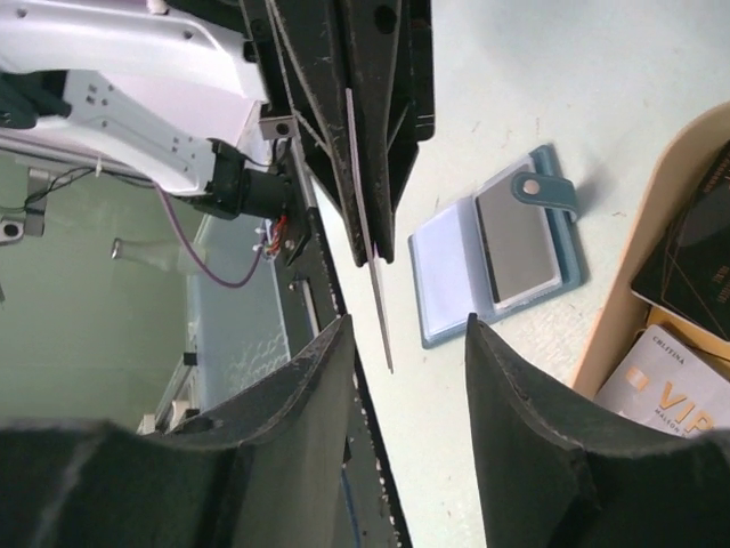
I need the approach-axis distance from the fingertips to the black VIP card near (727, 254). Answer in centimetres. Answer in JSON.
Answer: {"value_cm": 5.9}
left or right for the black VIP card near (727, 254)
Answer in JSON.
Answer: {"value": "right"}
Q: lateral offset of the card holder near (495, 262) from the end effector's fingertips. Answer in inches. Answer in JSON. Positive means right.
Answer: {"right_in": 2.4}
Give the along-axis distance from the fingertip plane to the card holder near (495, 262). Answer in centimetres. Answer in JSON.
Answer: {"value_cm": 14.5}
